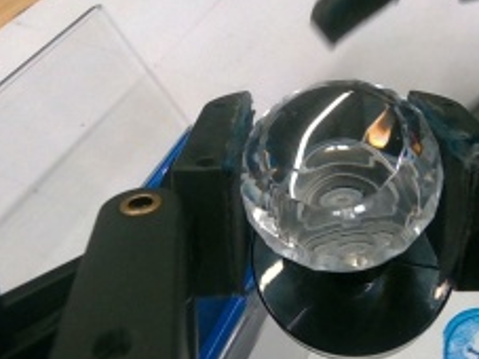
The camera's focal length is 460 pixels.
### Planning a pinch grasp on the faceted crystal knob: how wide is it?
4.0 cm

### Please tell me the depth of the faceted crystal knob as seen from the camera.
9.7 cm

